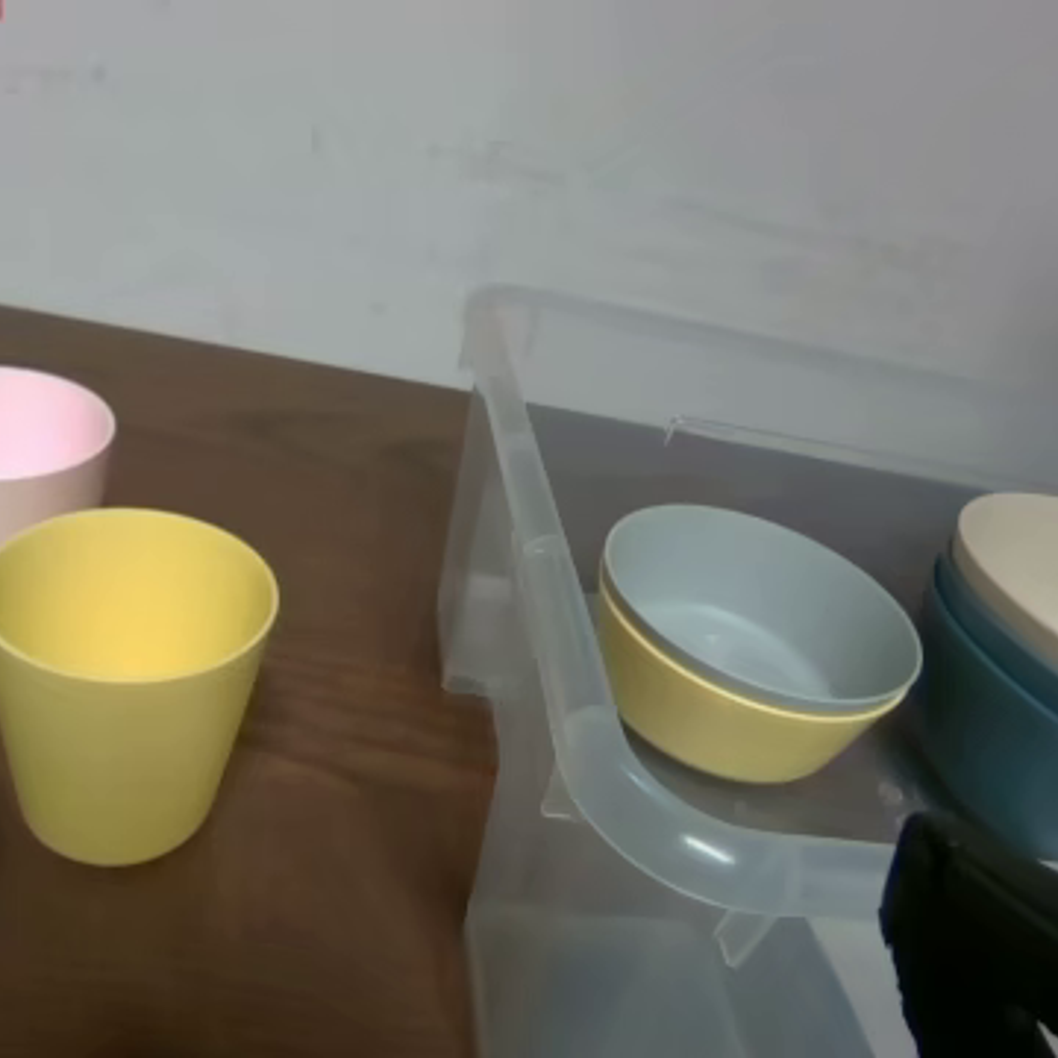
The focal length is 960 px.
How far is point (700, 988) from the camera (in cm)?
21.5
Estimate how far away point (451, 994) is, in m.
0.266
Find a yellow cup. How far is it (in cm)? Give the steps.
Pixel: (127, 601)
Endpoints: (47, 844), (154, 511)
Size in the image = √((154 − 47)² + (844 − 511)²) = 350 px
Real size ≈ 10.0 cm
Distance = focal length × real size / size in the image = 960 × 10.0 / 350 = 27.4 cm
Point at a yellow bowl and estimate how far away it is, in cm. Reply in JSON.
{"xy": [721, 733], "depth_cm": 32.6}
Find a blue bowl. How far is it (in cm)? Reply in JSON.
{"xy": [1035, 780], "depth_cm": 31.9}
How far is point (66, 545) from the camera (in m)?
0.276
